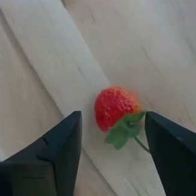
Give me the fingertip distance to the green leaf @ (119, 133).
1.0 centimeters
